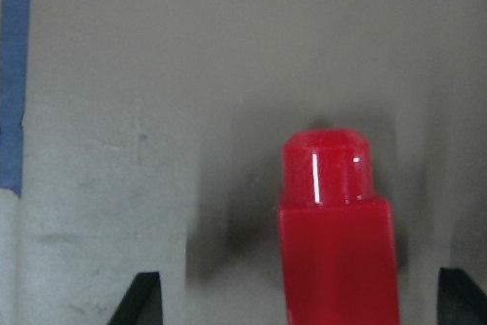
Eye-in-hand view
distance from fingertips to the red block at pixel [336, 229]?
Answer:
46mm
